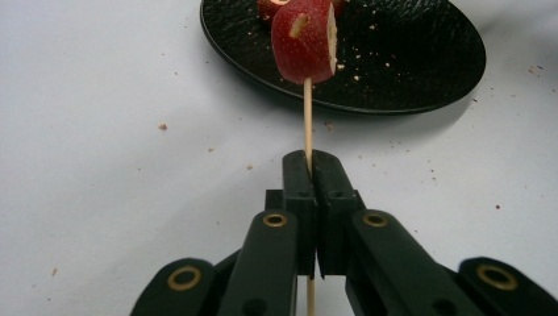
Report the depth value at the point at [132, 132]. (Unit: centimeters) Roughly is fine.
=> It's about 16 centimeters away.
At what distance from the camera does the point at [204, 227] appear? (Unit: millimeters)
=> Around 132 millimeters.
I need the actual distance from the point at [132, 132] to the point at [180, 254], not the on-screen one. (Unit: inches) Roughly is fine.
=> Somewhere around 3 inches.
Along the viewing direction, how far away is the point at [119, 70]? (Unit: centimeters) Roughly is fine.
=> Roughly 19 centimeters from the viewpoint.
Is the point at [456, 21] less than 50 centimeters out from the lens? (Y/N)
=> Y.
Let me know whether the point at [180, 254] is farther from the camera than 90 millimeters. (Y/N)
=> Y.
